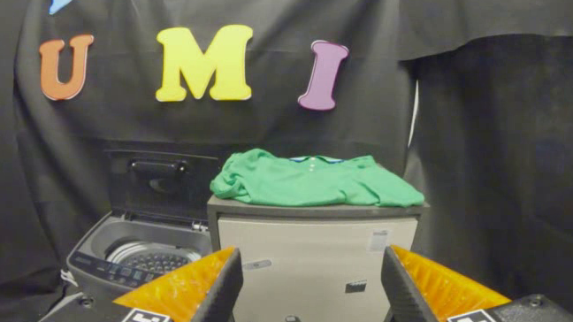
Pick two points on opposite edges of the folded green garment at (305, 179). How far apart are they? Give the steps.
Actual span ≈ 37.0 cm
Edge pixels: (215, 176), (409, 183)
Span in the image = sqrt((409 - 215)^2 + (183 - 176)^2) = 194 px
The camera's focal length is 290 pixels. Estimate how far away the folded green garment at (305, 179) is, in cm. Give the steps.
Distance = focal length * actual span / span in the image = 290 * 37.0 / 194 = 55.3 cm
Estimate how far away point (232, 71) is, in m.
0.96
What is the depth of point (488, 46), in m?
0.62
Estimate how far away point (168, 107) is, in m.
0.94
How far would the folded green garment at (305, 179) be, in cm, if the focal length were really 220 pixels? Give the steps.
Distance = focal length * actual span / span in the image = 220 * 37.0 / 194 = 42.0 cm
